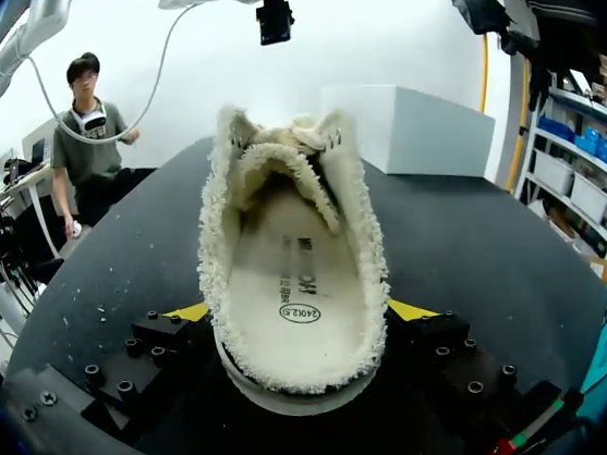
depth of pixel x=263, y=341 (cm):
7.9
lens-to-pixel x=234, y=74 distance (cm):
108.1
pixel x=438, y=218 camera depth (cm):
22.8
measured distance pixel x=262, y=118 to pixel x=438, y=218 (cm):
127.7
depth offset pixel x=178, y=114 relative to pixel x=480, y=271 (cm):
100.8
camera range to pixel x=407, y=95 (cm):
27.7
